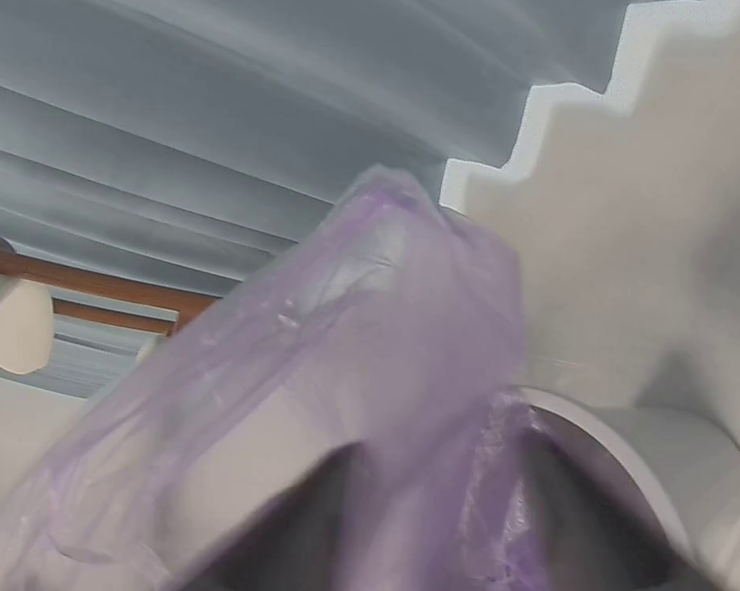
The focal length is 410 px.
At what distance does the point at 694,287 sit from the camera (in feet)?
1.069

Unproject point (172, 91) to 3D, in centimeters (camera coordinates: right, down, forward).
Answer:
(-26.8, -25.5, 48.7)

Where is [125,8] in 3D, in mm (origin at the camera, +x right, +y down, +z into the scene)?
(-324, -340, 413)

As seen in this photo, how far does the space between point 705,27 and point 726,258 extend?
282 mm

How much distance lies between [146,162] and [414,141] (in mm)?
437

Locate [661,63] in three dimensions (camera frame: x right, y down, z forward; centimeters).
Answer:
(34.4, -27.4, 36.6)

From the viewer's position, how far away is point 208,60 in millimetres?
490

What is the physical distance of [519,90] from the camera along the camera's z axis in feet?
1.679

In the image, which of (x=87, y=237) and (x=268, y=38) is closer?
(x=268, y=38)

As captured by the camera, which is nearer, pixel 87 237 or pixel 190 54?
pixel 190 54

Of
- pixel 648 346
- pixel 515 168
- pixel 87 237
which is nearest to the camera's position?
pixel 648 346

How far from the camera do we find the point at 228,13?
37.1 centimetres

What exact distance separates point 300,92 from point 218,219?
0.311m

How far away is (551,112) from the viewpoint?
0.525 m

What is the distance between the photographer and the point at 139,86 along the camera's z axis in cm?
46.9

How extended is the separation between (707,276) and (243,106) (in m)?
0.595

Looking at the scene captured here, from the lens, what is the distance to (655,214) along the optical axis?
1.222ft

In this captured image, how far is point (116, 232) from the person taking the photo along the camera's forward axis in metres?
0.797

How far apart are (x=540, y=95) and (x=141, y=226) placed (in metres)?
0.784

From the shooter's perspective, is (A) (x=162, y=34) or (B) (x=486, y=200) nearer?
(A) (x=162, y=34)

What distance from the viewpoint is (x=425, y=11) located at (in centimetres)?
42.5

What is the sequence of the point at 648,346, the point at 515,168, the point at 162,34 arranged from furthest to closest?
the point at 515,168 > the point at 162,34 > the point at 648,346

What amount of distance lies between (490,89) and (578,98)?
5.02 inches
